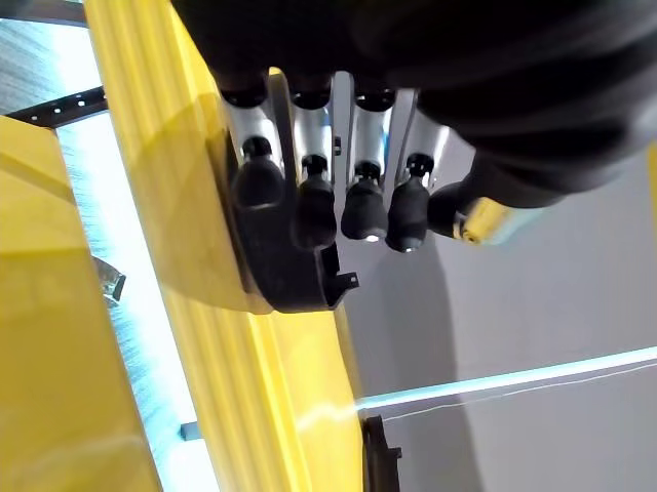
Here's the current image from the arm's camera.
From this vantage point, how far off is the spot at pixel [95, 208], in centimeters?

79.3 centimeters

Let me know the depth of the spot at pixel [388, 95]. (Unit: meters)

0.092 meters

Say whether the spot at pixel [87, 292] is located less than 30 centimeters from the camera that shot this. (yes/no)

no

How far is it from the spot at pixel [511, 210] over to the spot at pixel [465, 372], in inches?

35.9 inches

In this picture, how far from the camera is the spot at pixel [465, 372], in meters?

0.885 meters

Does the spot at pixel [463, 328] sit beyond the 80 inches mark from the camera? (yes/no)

no

